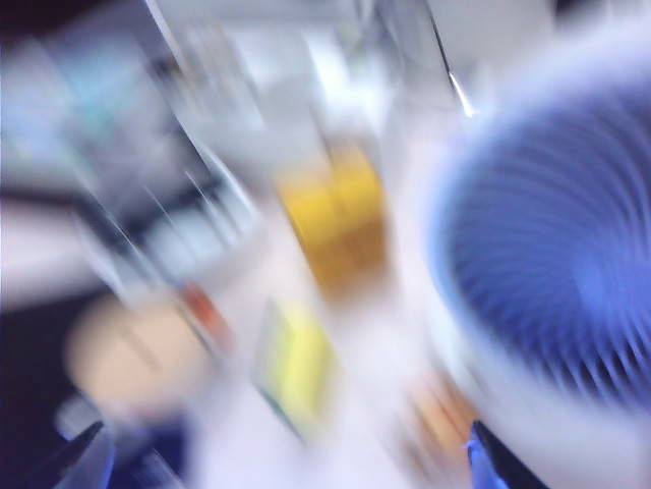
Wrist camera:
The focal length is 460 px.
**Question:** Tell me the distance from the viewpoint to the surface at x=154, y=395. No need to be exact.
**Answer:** Depth: 37 cm.

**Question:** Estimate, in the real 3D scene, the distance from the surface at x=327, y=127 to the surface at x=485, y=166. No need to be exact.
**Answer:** roughly 32 cm

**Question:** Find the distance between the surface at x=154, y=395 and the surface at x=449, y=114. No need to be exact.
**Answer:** Best guess: 50 cm.

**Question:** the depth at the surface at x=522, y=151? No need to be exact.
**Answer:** I'd estimate 20 cm.

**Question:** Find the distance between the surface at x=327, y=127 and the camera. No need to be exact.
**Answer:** I'd estimate 51 cm.

